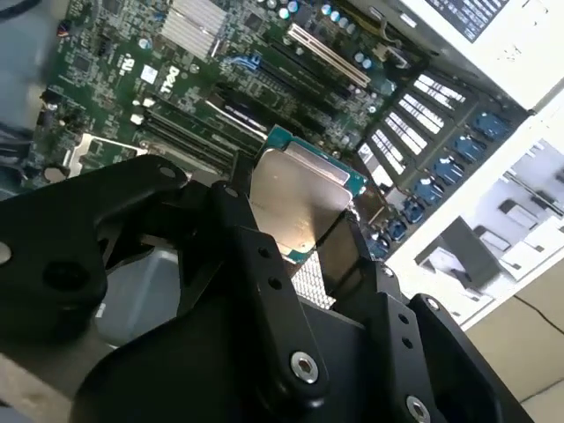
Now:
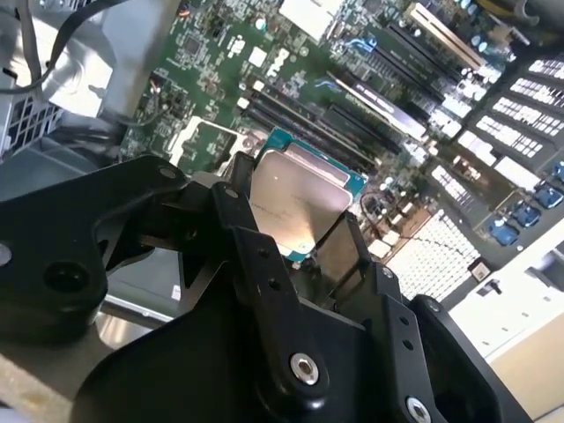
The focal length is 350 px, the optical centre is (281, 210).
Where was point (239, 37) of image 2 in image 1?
[127, 55]
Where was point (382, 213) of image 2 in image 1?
hidden
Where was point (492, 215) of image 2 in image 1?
[366, 229]
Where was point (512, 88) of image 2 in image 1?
[401, 104]
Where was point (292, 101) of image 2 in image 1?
[188, 116]
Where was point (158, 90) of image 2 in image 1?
[54, 106]
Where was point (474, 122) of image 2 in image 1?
[371, 134]
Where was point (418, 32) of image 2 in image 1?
[299, 50]
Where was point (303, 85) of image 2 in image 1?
[198, 101]
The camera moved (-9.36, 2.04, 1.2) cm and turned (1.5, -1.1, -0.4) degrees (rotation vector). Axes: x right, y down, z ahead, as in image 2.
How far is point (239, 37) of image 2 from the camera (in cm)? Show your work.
Same point in image 1: (127, 55)
Lens distortion: small
Corrected for the turn = (127, 55) rotated by (-1.5, 1.1, 0.4) degrees = (138, 66)
Disparity in x = 138 − 239 = -101 px
Pixels from centre = 138 − 281 = -143 px
Depth = (focal length × move right − pixels from centre × move ahead) ÷ disparity = (350 × (-9.36) − (-143) × 1.2) ÷ (-101) = (-3276 − (-171.6)) ÷ (-101) = -3104.4 ÷ (-101) = 30.7 cm
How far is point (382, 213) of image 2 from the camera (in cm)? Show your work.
Same point in image 1: hidden, so can't triangulate
Depth ≈ 39.8 cm
